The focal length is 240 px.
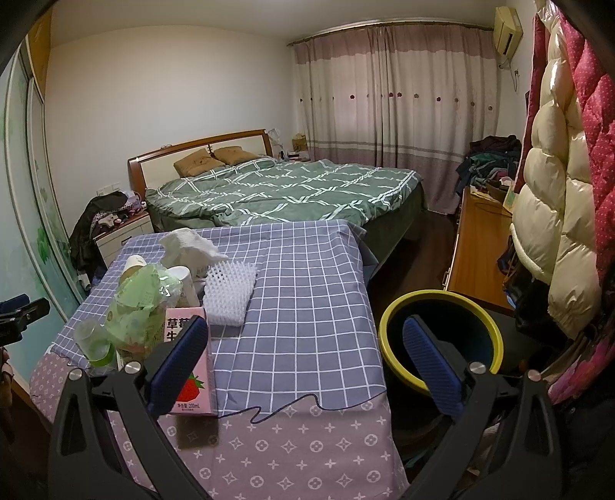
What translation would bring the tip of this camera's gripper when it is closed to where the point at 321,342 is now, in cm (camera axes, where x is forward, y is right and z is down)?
(16.3, 2.0, 8.1)

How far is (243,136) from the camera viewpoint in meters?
2.767

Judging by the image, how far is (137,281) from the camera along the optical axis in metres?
0.268

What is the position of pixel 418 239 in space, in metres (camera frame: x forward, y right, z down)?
(2.178, 1.141, -0.123)

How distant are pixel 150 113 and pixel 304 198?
2030 millimetres

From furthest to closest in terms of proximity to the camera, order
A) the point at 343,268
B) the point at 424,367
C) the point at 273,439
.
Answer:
the point at 343,268, the point at 273,439, the point at 424,367

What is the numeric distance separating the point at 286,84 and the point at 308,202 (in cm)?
295.2

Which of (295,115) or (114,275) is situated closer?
(114,275)

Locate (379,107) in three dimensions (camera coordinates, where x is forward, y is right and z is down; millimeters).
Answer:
(2534, 959, -1868)

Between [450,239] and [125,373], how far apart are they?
2632 mm

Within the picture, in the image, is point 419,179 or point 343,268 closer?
point 343,268

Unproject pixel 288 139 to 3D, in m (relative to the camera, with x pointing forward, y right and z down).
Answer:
(3.450, -0.269, -1.788)

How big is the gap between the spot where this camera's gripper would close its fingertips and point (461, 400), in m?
0.092

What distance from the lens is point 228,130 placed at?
2629 millimetres

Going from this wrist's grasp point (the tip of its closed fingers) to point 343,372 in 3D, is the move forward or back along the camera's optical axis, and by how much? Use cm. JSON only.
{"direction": "forward", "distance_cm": 11.9}

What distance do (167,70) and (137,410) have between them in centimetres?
301.4

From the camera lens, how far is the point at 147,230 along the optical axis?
5.984ft

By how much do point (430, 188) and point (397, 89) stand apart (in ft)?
4.369

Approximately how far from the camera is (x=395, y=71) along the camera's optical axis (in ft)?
7.055

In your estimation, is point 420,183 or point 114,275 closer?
point 114,275

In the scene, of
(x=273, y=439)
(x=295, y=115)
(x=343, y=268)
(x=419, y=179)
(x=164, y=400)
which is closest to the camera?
(x=164, y=400)

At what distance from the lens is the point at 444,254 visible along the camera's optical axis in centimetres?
189.6

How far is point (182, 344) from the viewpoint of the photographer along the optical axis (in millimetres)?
83

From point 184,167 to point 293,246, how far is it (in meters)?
2.249

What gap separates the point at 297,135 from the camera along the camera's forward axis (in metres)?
3.442

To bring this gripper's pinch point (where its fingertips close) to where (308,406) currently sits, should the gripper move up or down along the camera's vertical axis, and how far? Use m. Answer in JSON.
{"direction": "down", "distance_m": 0.127}

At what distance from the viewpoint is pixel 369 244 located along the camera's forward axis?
120.0 centimetres
